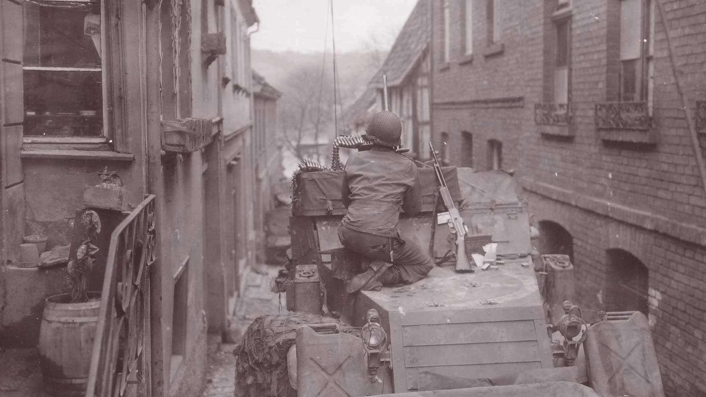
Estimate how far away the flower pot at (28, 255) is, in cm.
577.7
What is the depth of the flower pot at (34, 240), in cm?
586.3
